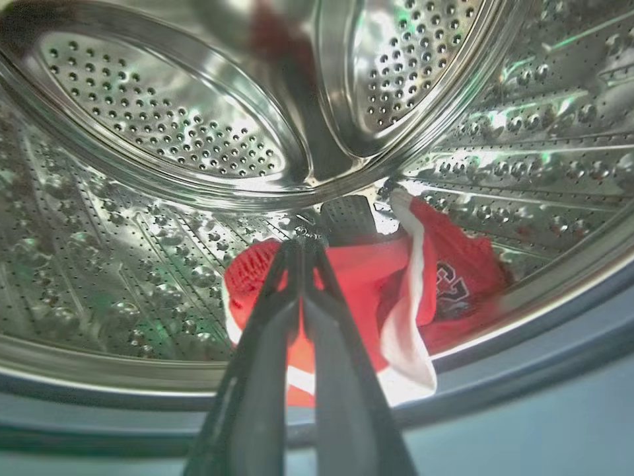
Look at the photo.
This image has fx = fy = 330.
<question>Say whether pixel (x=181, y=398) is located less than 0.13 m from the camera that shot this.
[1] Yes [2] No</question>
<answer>2</answer>
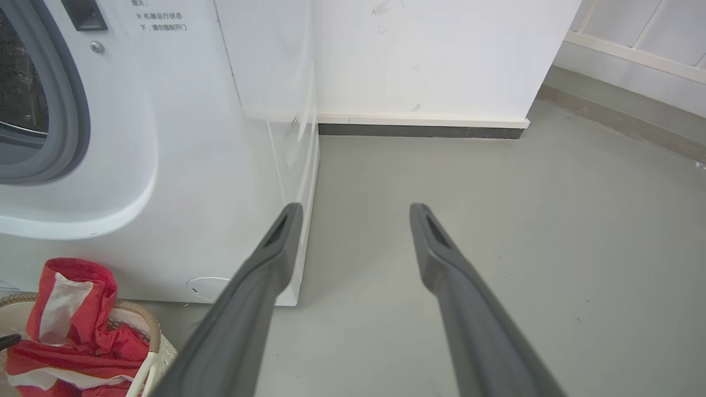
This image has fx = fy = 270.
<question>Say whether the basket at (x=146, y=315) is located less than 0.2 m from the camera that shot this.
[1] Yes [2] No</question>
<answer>2</answer>
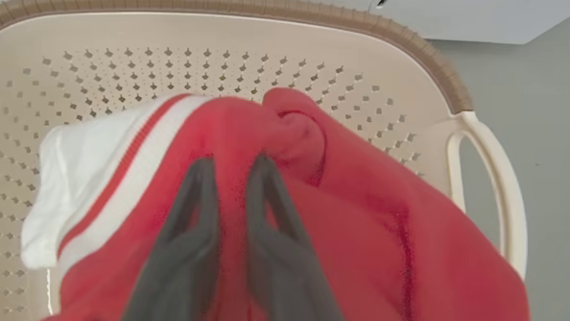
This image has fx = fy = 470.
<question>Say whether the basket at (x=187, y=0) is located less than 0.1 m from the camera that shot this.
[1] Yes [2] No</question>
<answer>2</answer>
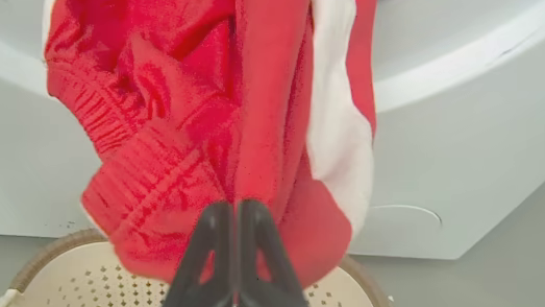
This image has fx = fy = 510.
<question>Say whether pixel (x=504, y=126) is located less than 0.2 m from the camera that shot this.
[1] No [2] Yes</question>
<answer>1</answer>
